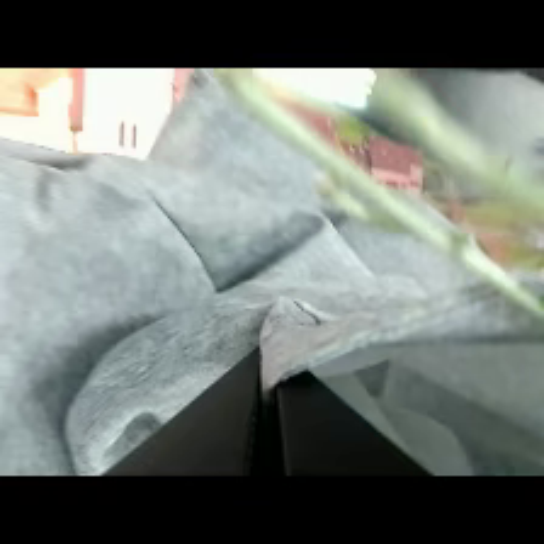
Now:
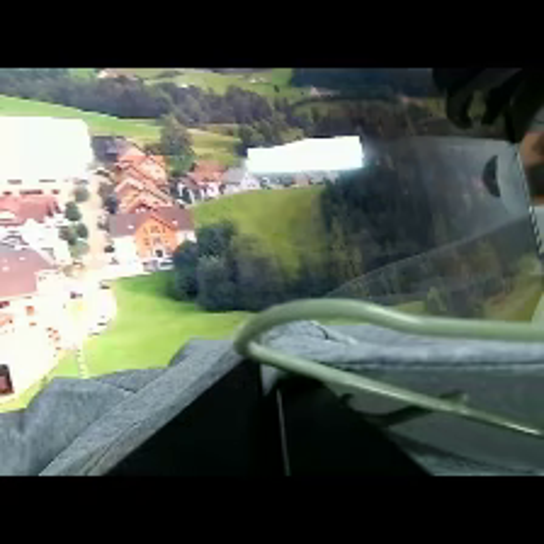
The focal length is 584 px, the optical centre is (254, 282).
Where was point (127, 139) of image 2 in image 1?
out of view
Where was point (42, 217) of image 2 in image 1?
out of view
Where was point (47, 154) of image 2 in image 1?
out of view
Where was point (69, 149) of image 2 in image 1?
out of view
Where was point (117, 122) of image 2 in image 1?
out of view
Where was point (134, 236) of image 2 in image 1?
out of view
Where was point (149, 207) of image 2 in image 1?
out of view
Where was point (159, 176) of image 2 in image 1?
out of view
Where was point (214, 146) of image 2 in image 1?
out of view
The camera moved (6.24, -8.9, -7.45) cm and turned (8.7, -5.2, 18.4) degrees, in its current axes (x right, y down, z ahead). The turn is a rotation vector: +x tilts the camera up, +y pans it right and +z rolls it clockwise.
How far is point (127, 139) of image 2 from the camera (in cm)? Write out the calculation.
Same point in image 1: out of view, so can't triangulate
Depth: about 46.4 cm
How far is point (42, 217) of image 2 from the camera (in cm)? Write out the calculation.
Same point in image 1: out of view, so can't triangulate
Depth: about 40.8 cm
